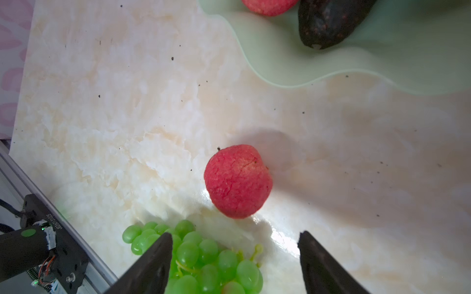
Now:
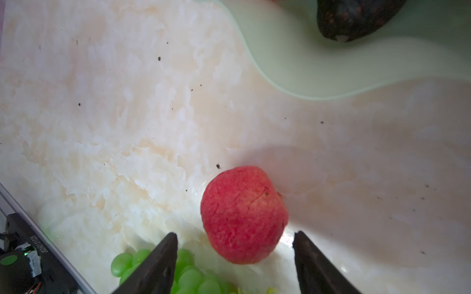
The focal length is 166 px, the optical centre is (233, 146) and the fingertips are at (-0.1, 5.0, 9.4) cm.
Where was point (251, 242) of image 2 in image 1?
[242, 196]
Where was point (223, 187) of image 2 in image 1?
[222, 157]
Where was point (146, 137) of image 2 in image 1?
[158, 125]
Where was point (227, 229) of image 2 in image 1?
[224, 186]
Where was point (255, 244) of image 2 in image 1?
[245, 197]
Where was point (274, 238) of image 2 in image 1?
[260, 195]
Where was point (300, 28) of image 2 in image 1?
[285, 38]
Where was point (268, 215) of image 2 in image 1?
[255, 176]
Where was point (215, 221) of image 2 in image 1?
[215, 180]
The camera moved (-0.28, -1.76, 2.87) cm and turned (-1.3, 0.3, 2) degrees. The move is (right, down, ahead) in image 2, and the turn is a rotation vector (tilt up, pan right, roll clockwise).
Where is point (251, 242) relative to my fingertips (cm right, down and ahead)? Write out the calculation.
Match in image 1: (242, 196)
Lens distortion: small
With the camera's turn undone = (242, 196) rotated by (1.3, -0.3, -2) degrees = (243, 192)
Disparity in y = 192 - 242 = -50 px
Pixels from centre = 192 - 146 = 46 px
Depth = (focal length * move down - pixels from centre * move ahead) / disparity = (166 * (-1.76) - 46 * 2.87) / (-50) = (-292.16 - 132.02) / (-50) = -424.18 / (-50) = 8.5 cm
Right of the camera ~ 0.9 cm
Down from the camera ~ 4.6 cm
Offset = (right, down, depth) - fingertips = (0.9, 4.6, 8.5) - (-0.1, 5.0, 9.4) = (1.0, -0.4, -0.9) cm
Between the fingers? yes
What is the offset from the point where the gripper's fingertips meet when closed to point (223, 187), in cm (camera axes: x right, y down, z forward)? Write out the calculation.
Match in image 1: (222, 157)
Lens distortion: small
With the camera's turn undone = (222, 157) rotated by (1.3, -0.3, -2) degrees = (221, 154)
Disparity in y = 154 - 187 = -33 px
Pixels from centre = 154 - 146 = 8 px
Depth = (focal length * move down - pixels from centre * move ahead) / disparity = (166 * (-1.76) - 8 * 2.87) / (-33) = (-292.16 - 22.96) / (-33) = -315.12 / (-33) = 9.5 cm
Right of the camera ~ -0.6 cm
Down from the camera ~ 2.2 cm
Offset = (right, down, depth) - fingertips = (-0.6, 2.2, 9.5) - (-0.1, 5.0, 9.4) = (-0.5, -2.8, 0.1) cm
Between the fingers? no
